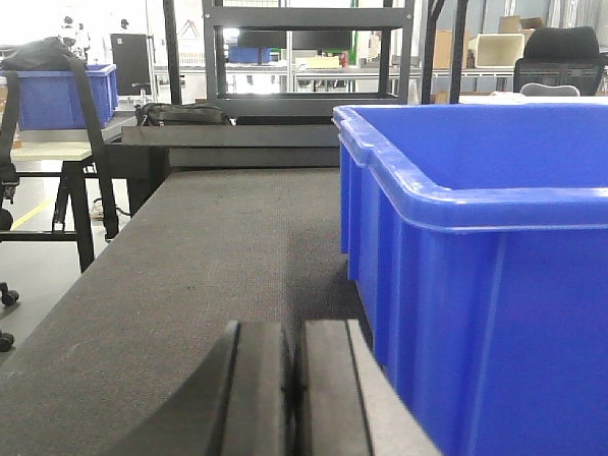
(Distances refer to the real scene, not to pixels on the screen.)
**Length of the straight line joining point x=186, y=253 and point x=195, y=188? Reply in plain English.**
Straight line: 12.0 in.

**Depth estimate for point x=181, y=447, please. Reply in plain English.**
About 2.6 in from the camera.

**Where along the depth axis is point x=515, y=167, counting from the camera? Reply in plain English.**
Its depth is about 22.1 in.

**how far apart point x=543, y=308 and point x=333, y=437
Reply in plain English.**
Estimated: 8.4 in.

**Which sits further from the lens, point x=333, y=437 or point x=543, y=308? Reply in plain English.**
I think point x=543, y=308.

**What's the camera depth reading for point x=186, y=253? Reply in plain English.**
It's roughly 23.8 in from the lens.

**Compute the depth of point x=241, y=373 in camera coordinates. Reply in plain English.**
3.3 in, roughly.

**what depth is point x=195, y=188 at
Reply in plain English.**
Maybe 34.9 in.

